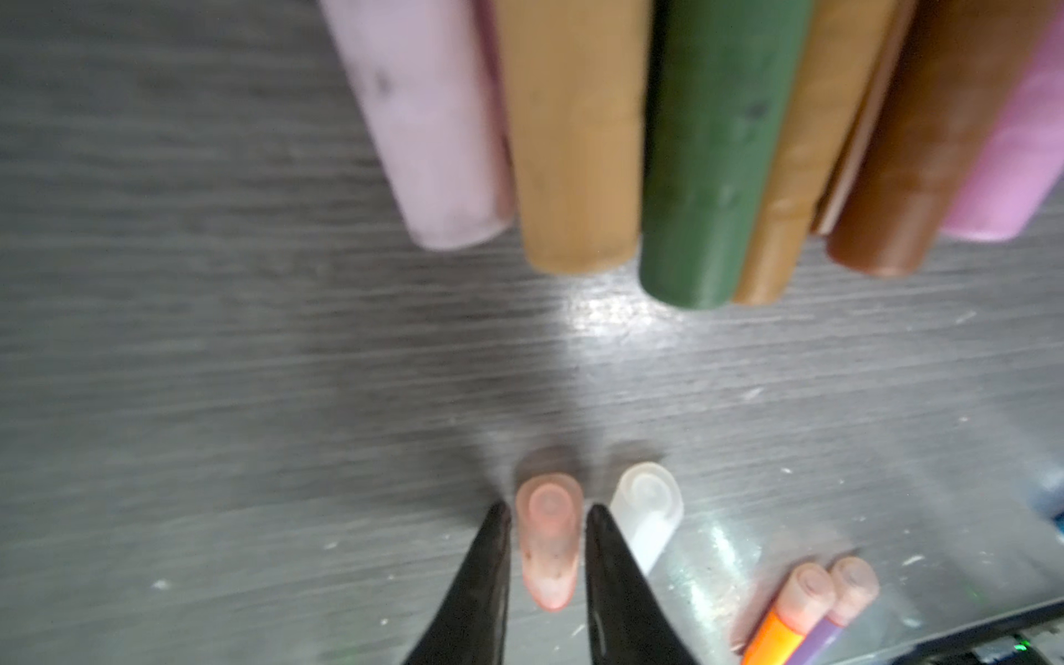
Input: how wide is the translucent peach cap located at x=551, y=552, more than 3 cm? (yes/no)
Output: no
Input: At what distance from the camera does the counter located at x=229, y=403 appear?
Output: 6.2 cm
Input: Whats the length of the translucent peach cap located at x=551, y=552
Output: 3.6 cm
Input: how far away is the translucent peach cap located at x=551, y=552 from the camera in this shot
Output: 8.6 cm
